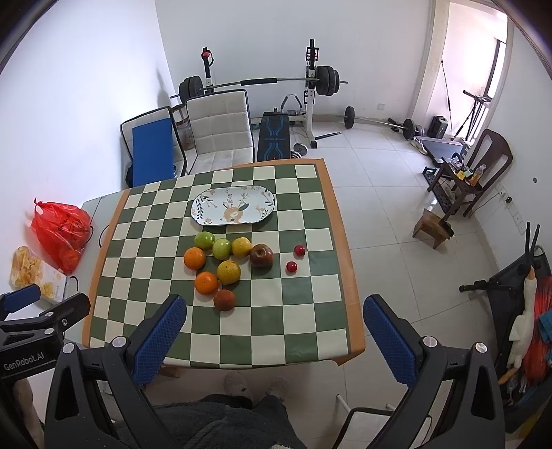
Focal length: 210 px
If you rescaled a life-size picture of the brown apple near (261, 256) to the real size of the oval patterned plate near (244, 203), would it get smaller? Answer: no
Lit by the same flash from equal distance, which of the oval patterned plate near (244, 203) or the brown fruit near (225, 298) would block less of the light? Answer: the brown fruit
